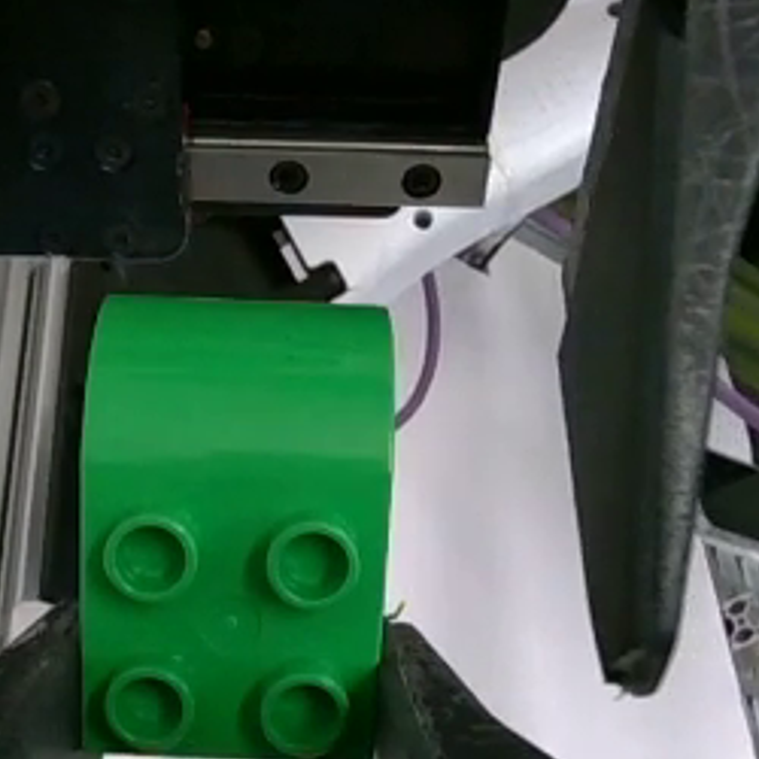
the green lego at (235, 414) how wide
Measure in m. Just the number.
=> 0.031
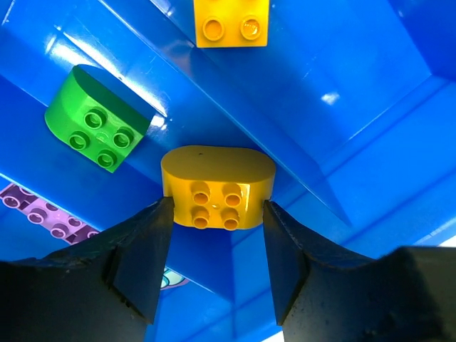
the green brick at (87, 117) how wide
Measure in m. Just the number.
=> 0.045
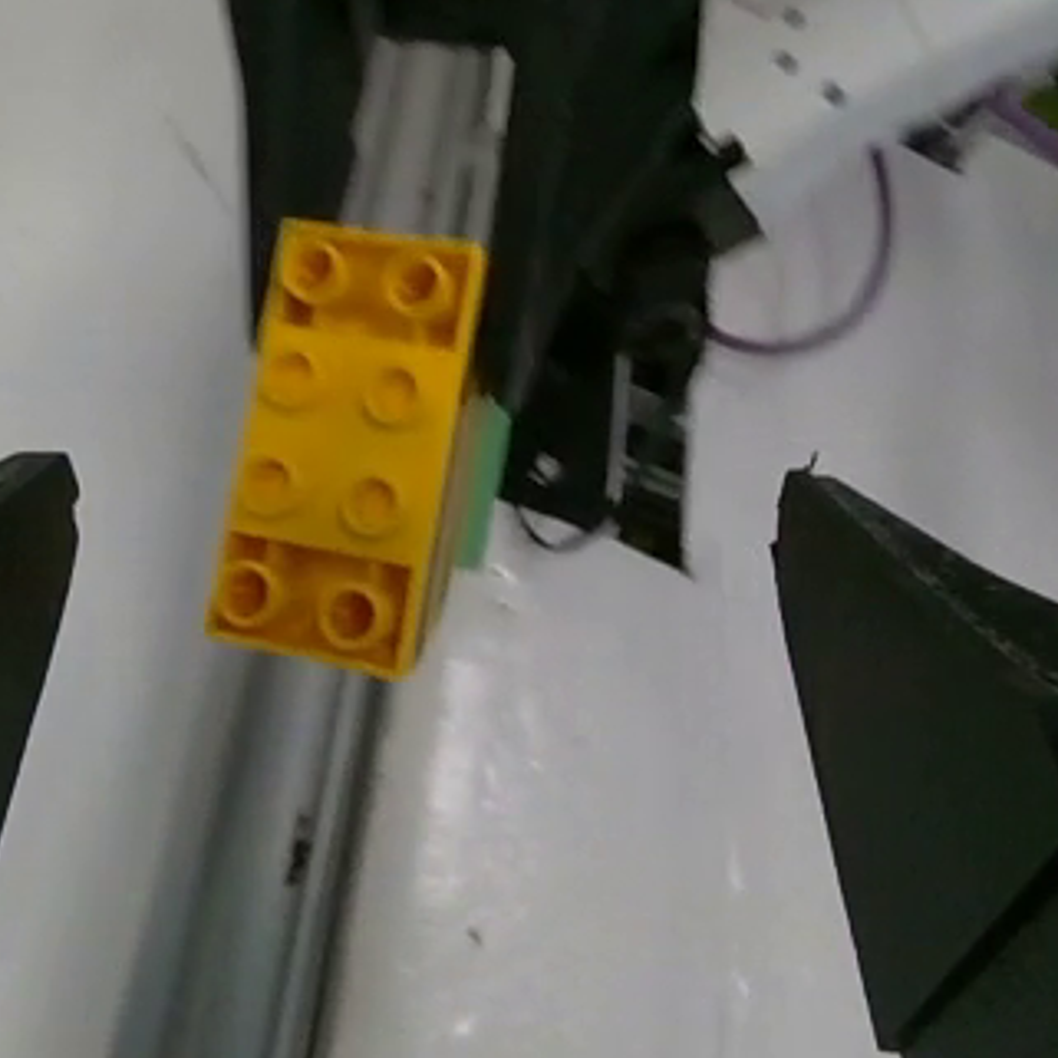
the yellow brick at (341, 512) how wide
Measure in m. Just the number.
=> 0.031
